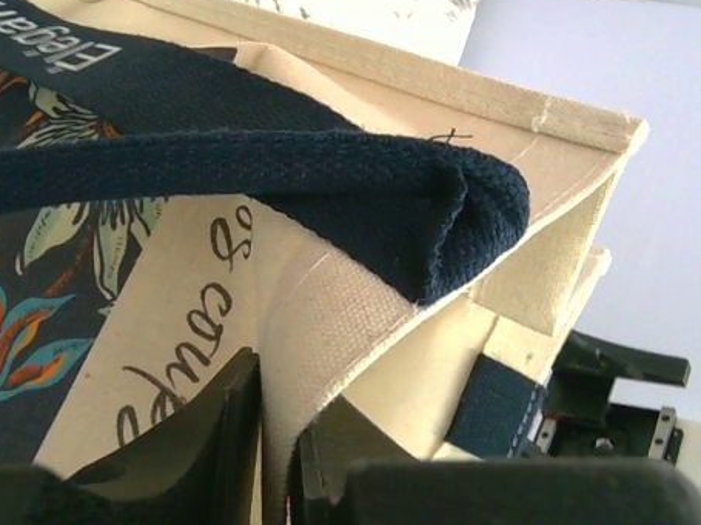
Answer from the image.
Judging from the image, how far is the spot at (678,157) from the spot at (649,139)?
A: 0.060 meters
B: 0.042 meters
C: 0.021 meters
D: 0.030 meters
B
Judging from the image, how far is the spot at (657,310) from the spot at (549,65)?
A: 0.173 meters
B: 0.358 meters
C: 0.744 meters
B
Judging from the image, how far is the spot at (278,160) from the spot at (191,250)?
A: 0.074 meters
B: 0.036 meters
A
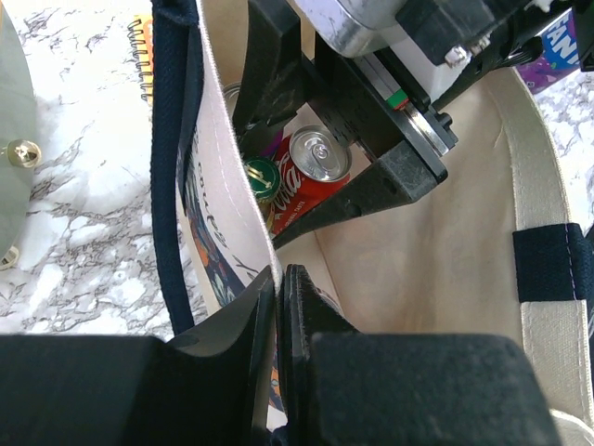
Judging from the image, how far is the spot at (277,163) from the spot at (130,130)?
A: 0.302 meters
B: 0.184 meters
C: 0.494 meters
B
Judging from the image, how far is the spot at (217,340) from the spot at (49,207)?
A: 0.241 meters
B: 0.346 meters
C: 0.498 meters
B
Judging from the image, how far is the spot at (373,323) from the spot at (333,221)?
A: 0.095 meters
B: 0.197 meters
B
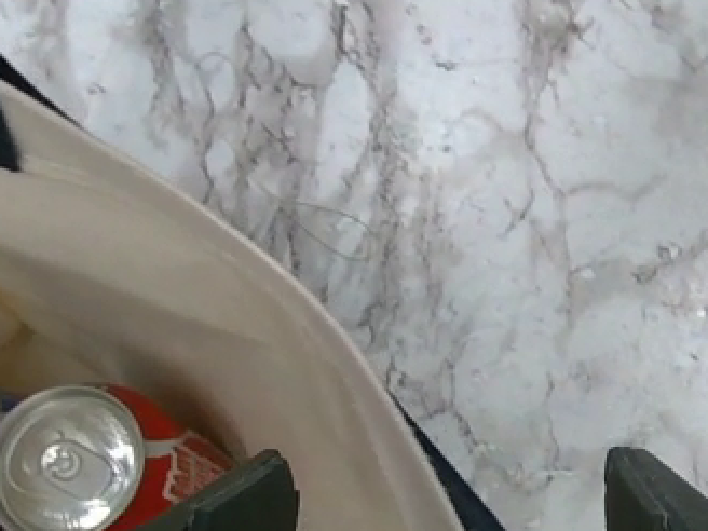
Judging from the image, how far is the spot at (583,178) from the spot at (184,359)?
A: 0.227 meters
B: 0.367 meters
C: 0.140 meters
A
Judging from the image, how far is the spot at (665,111) from the spot at (488,191)?
A: 0.244 meters
B: 0.159 meters
C: 0.068 meters
D: 0.104 meters
D
Judging from the image, how far is the spot at (283,124) from the spot at (566,33)?
A: 0.155 meters
B: 0.065 meters
C: 0.240 meters
D: 0.101 meters
A
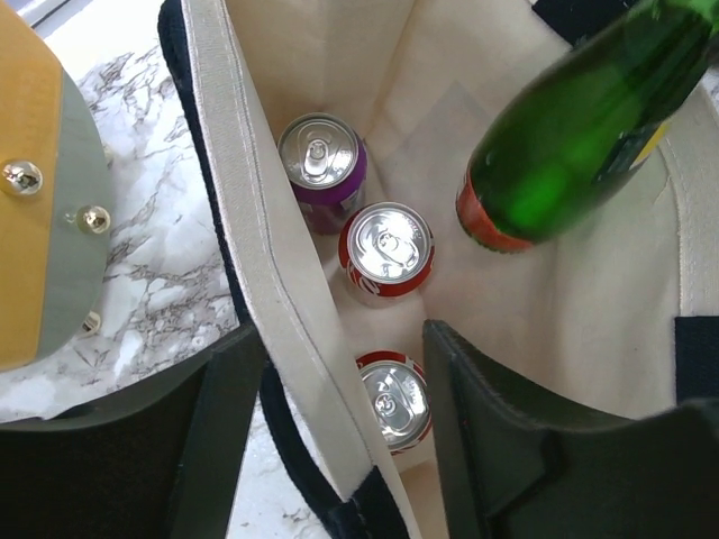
Judging from the image, how far is the spot at (420,236) from the spot at (53,284)?
A: 0.151 meters
B: 0.054 meters
C: 0.252 meters
D: 0.091 meters
C
Judging from the image, how far is the spot at (230,419) from the spot at (389,399)?
A: 0.092 meters
B: 0.050 meters
C: 0.169 meters
C
Judging from the image, how far is the spot at (178,428) from the spot at (663,44)?
A: 0.116 meters
B: 0.175 meters
B
